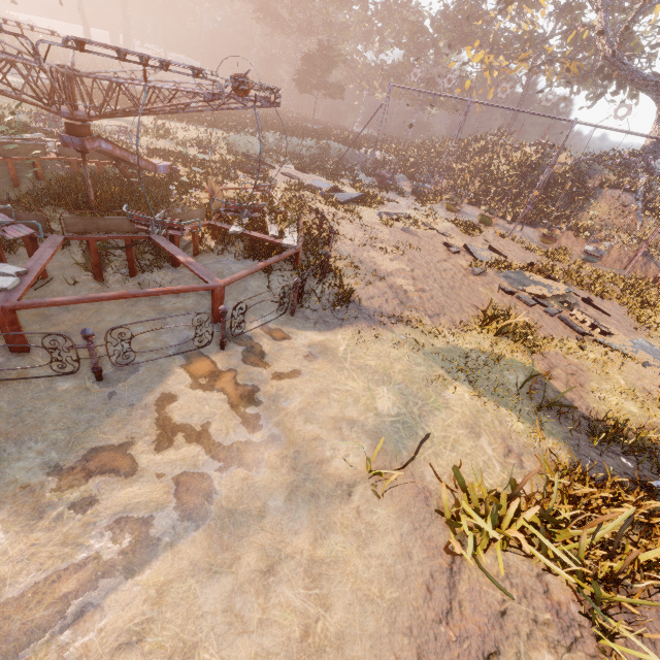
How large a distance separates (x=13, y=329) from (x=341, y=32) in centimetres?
6262

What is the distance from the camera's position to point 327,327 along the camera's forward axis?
7.61 metres

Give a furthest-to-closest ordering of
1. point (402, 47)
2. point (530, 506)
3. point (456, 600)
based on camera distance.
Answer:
point (402, 47) → point (530, 506) → point (456, 600)

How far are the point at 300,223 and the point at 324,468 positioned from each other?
26.6ft

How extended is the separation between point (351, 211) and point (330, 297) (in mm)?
8388

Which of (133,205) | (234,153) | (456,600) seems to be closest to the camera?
(456,600)

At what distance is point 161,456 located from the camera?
4422 mm

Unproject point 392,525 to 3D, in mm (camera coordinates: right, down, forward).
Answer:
(791, 2477, 4184)

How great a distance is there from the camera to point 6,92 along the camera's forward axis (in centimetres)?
642

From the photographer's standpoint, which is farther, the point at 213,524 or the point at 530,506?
the point at 530,506

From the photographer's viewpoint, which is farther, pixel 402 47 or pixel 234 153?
pixel 402 47

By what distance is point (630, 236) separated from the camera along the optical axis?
21234 millimetres

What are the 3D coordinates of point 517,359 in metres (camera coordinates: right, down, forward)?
(4.58, 0.72, 8.08)

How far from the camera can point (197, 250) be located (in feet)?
29.9

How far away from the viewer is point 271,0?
146ft

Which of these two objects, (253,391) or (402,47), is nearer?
(253,391)

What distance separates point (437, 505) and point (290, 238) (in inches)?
283

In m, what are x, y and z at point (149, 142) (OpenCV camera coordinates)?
(-9.90, -10.24, 18.05)

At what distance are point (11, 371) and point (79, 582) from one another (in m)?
3.46

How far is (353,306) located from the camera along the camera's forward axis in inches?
327

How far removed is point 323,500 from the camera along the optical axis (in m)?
4.30

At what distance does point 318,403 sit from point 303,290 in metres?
3.27

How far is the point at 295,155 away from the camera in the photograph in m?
26.7
